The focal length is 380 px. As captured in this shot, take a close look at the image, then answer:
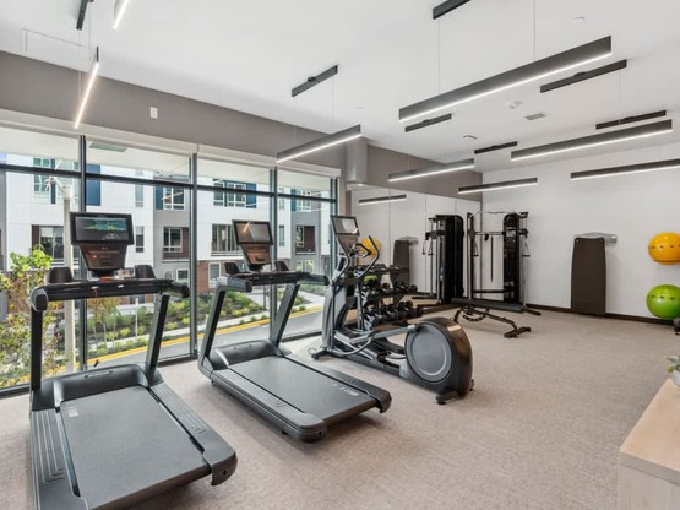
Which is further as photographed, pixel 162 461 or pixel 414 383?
pixel 414 383

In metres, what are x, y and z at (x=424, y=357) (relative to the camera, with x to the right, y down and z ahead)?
(0.89, 1.06, 3.92)

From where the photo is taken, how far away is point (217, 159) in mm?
5426

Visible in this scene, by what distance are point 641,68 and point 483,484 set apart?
459cm

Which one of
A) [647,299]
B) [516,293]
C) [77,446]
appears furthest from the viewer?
[516,293]

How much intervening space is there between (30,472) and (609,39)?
4.94m

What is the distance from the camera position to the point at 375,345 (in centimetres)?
481

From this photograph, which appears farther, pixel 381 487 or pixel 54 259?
pixel 54 259

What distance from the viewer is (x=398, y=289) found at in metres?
5.12

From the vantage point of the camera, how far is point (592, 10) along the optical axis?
10.1 feet

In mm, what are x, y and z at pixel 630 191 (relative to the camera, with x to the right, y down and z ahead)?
(5775, -1253, 7268)

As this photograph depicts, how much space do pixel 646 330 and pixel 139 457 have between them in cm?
778

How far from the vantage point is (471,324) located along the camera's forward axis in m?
7.10

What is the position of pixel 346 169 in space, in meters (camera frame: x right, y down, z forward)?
(0.13, -1.55, 6.95)

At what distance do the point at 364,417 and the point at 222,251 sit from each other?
3.31 meters

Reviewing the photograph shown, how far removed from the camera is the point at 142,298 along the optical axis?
5069mm

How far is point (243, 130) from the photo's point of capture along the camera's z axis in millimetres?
5688

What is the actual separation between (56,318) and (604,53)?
5767 mm

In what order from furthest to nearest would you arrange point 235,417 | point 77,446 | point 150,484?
point 235,417
point 77,446
point 150,484

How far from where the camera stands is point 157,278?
352 centimetres

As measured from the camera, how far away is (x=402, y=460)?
8.74 feet

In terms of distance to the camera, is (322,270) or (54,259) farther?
(322,270)

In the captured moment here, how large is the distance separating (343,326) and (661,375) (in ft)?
12.5
